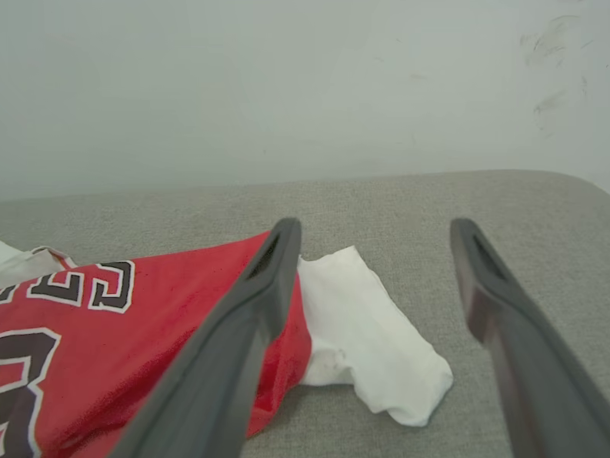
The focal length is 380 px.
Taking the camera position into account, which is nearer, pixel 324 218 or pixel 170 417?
pixel 170 417

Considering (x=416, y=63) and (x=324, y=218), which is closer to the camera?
(x=324, y=218)

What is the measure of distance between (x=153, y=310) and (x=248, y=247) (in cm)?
7.1

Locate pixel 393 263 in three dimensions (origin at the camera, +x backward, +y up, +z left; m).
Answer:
(-0.289, -0.027, -0.069)

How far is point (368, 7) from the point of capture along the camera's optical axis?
0.464 meters

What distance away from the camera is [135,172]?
623mm

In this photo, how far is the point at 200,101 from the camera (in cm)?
55.3

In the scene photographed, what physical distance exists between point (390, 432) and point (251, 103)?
18.57 inches

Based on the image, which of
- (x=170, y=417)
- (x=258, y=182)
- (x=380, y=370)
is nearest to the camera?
(x=170, y=417)

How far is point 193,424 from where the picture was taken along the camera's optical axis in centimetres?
6.3

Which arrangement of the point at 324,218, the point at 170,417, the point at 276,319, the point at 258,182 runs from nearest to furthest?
the point at 170,417 → the point at 276,319 → the point at 324,218 → the point at 258,182

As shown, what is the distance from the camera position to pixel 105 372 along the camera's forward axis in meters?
0.199

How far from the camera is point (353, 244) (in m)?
0.314

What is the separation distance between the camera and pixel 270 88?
0.533m

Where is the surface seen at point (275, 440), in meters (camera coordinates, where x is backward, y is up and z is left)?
(-0.197, -0.106, 0.014)

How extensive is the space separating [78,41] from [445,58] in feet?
1.602

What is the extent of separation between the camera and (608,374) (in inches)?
7.65

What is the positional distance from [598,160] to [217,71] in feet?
2.039

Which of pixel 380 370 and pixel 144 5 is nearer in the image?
pixel 380 370

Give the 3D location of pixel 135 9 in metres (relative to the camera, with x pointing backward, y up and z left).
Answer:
(-0.491, 0.276, 0.211)

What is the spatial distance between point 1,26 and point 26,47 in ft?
0.115

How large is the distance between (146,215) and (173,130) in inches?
9.02

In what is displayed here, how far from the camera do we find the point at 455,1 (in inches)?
17.70
